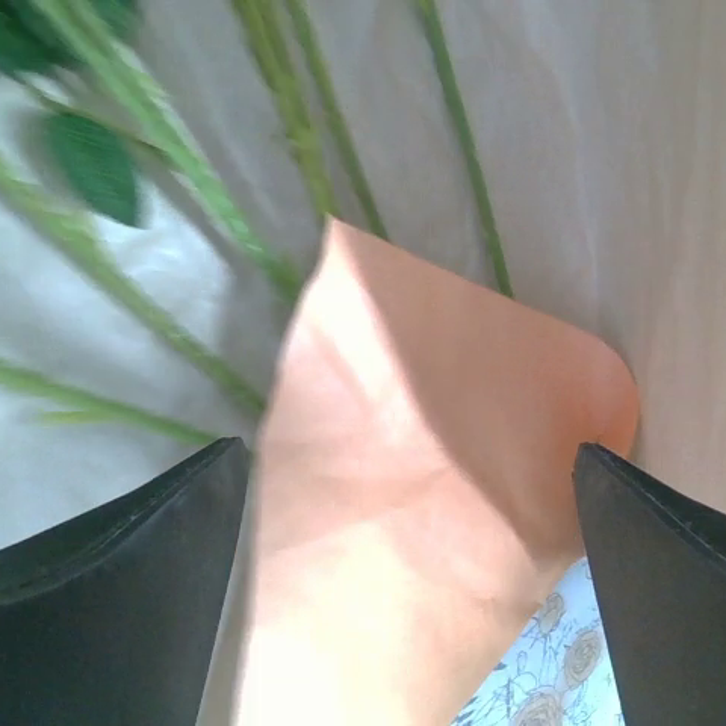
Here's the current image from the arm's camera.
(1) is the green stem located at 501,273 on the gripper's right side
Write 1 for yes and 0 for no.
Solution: 1
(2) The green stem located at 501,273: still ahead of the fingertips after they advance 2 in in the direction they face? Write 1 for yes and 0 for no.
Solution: 1
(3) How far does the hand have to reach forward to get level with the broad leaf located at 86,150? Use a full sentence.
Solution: In the pointing direction, the distance still to close between the jaws and the broad leaf located at 86,150 is 2.7 in.
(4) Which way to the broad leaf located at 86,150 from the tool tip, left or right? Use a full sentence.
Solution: With the gripper as reference, the broad leaf located at 86,150 sits to the left.
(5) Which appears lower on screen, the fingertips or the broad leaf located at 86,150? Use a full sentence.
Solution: The fingertips are lower in the photo.
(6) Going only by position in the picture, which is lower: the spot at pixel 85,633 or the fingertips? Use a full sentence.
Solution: In the picture, the spot at pixel 85,633 appears lower than the fingertips.
